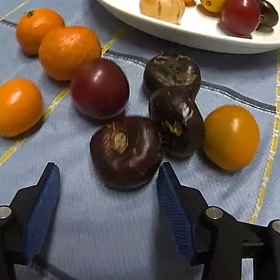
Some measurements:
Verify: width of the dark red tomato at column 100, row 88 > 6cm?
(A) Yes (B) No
B
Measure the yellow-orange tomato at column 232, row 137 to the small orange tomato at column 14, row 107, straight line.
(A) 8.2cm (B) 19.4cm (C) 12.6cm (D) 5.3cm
C
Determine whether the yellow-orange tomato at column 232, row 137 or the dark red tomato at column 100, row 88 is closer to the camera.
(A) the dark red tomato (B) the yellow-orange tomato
B
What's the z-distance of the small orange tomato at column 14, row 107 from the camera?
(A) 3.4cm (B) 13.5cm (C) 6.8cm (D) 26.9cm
B
